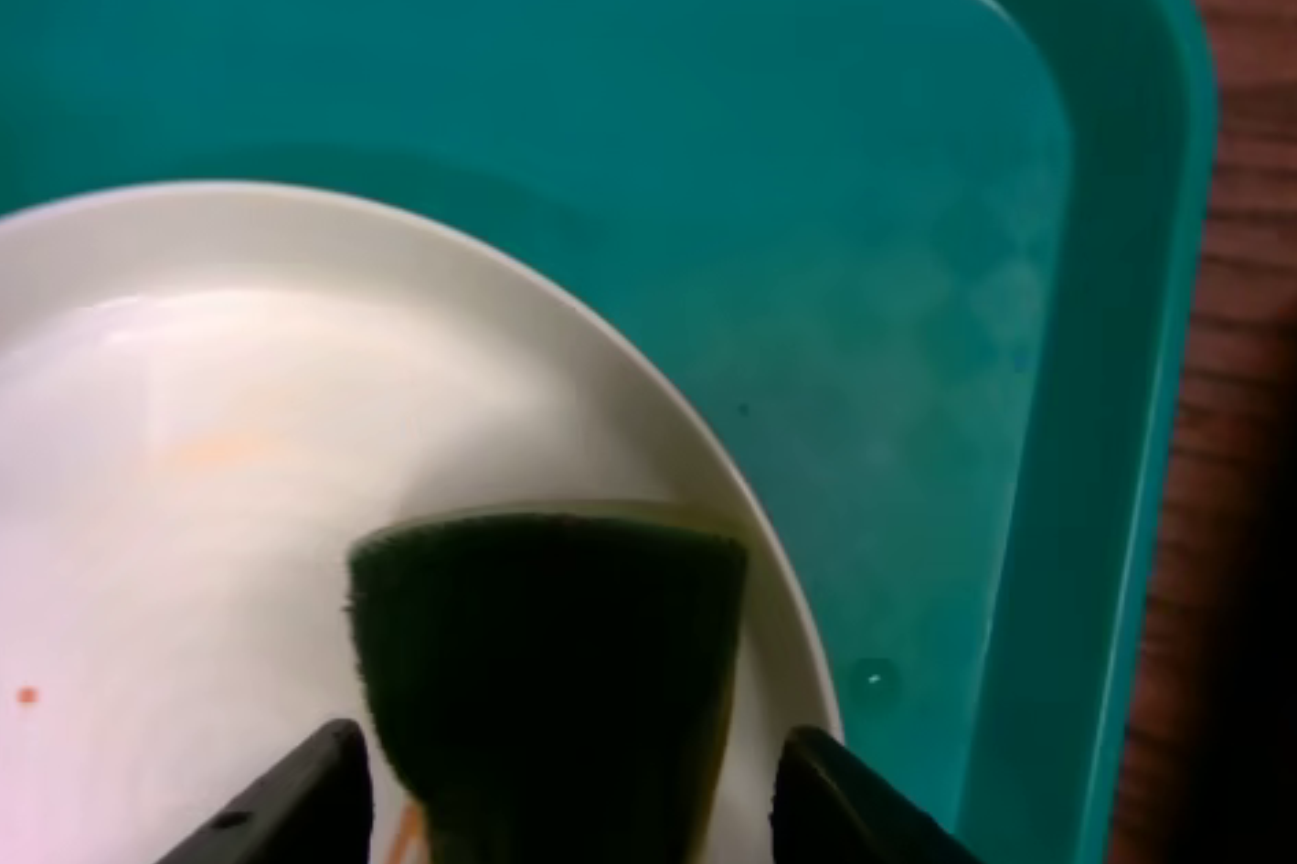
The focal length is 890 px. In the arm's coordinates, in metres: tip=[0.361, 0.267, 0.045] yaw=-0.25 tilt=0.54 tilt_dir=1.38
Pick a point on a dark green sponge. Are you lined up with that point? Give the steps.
Dark green sponge: pixel (552, 681)
Going straight down, the gripper lands at: (578, 699)
Offset right in the picture ≈ -0.005 m
Offset up in the picture ≈ 0.002 m
Picture right, in the arm's axes = (cos(yaw), sin(yaw)) = (cos(-0.25), sin(-0.25)) = (0.969, -0.247)
Picture up, in the arm's axes = (-sin(yaw), cos(yaw)) = (0.247, 0.969)
Move = offset right × picture right + offset up × picture up = -0.005 × (0.969, -0.247) + 0.002 × (0.247, 0.969) = (-0.004, 0.003) m
Goal = tip + move = (0.361, 0.267) + (-0.004, 0.003) = (0.357, 0.270) m
Distance to move = √((-0.004)² + 0.003²) = 0.005 m
Lined up (within 0.02 m)? 0.005 < 0.02, so yes
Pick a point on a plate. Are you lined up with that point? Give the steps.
Plate: pixel (113, 508)
Going straight down, the gripper lands at: (578, 699)
Offset right in the picture ≈ -0.079 m
Offset up in the picture ≈ 0.029 m
Picture right, in the arm's axes = (cos(yaw), sin(yaw)) = (cos(-0.25), sin(-0.25)) = (0.969, -0.247)
Picture up, in the arm's axes = (-sin(yaw), cos(yaw)) = (0.247, 0.969)
Move = offset right × picture right + offset up × picture up = -0.079 × (0.969, -0.247) + 0.029 × (0.247, 0.969) = (-0.069, 0.048) m
Goal = tip + move = (0.361, 0.267) + (-0.069, 0.048) = (0.292, 0.315) m
Distance to move = √((-0.069)² + 0.048²) = 0.084 m
Lined up (within 0.02 m)? 0.084 ≥ 0.02, so no
